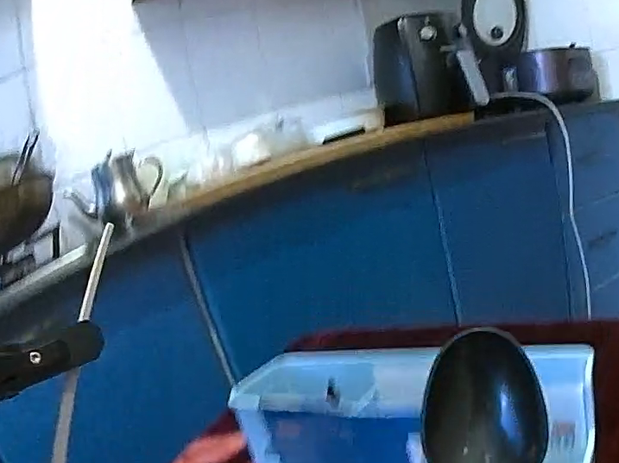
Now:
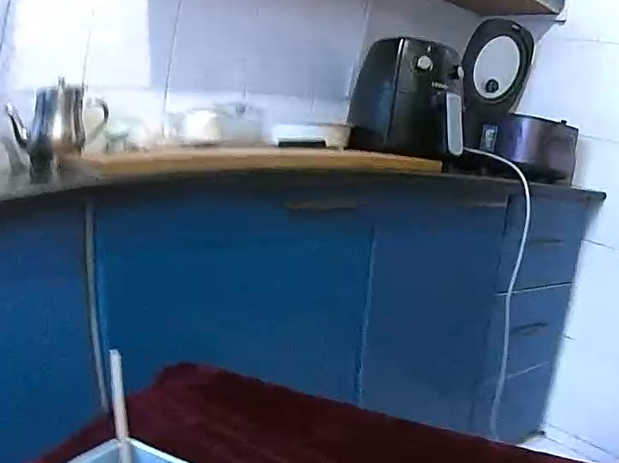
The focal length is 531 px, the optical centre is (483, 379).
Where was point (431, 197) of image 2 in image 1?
[475, 145]
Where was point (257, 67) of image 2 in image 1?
[280, 84]
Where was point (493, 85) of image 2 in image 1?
[497, 32]
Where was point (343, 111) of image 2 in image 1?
[371, 96]
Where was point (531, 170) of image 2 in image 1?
[558, 96]
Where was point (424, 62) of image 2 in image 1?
[427, 32]
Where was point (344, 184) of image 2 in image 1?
[395, 156]
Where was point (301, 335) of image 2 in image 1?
[397, 295]
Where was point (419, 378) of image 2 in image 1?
[513, 308]
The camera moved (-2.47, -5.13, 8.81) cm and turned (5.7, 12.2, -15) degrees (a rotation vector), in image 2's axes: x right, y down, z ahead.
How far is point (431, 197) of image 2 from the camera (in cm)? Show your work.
Same point in image 1: (475, 145)
Lens distortion: too large to triangulate
Estimated depth ≈ 92.3 cm
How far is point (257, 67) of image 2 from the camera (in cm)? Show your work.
Same point in image 1: (280, 84)
Lens distortion: too large to triangulate
Estimated depth ≈ 99.4 cm
